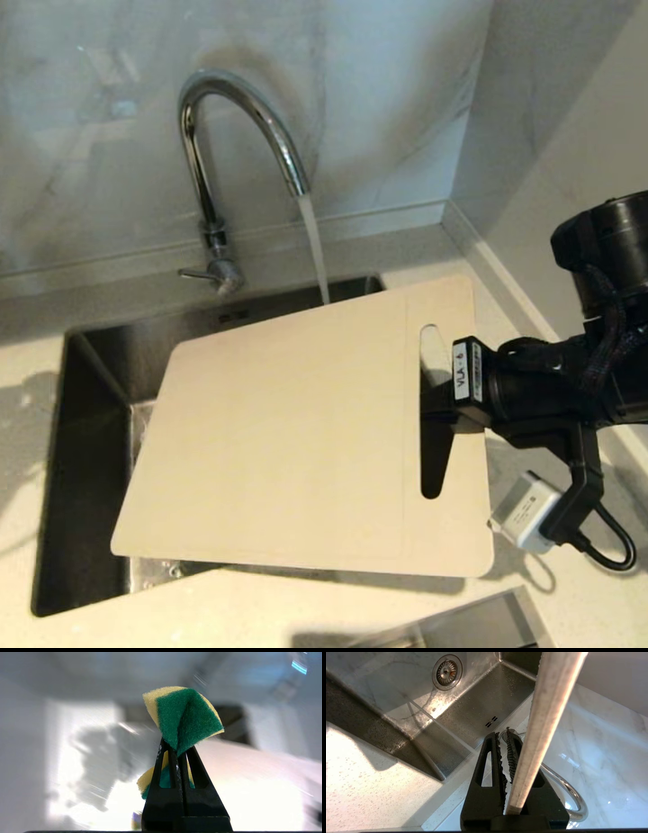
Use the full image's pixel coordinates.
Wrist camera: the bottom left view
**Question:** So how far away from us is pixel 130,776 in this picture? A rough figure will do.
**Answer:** 49 centimeters.

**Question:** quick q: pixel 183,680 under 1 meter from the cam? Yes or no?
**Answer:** Yes.

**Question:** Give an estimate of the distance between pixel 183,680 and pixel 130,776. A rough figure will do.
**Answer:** 39 centimeters.

